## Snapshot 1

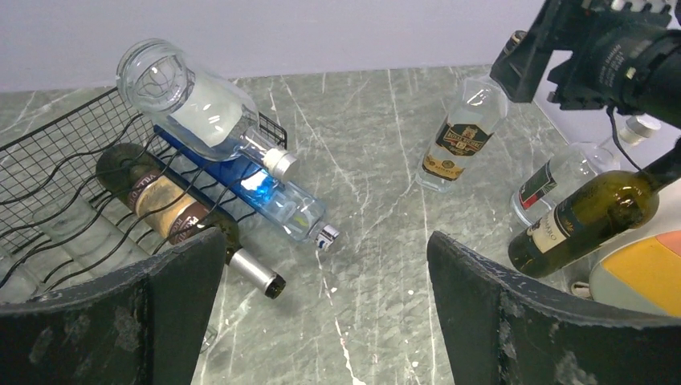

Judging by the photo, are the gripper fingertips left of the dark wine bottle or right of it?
left
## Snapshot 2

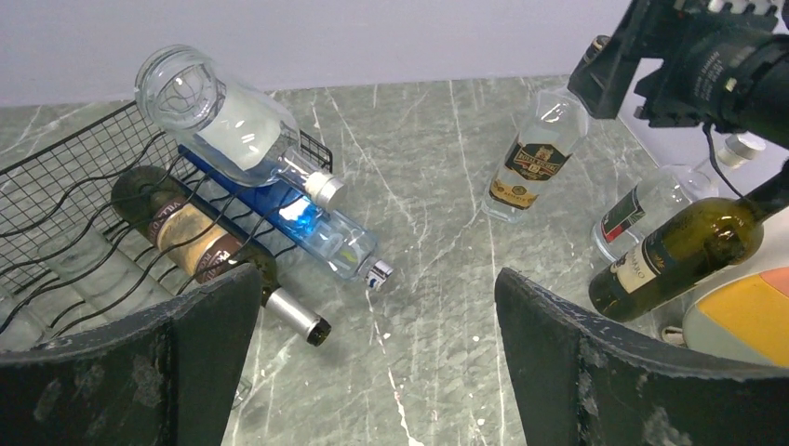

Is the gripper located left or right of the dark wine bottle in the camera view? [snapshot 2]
left
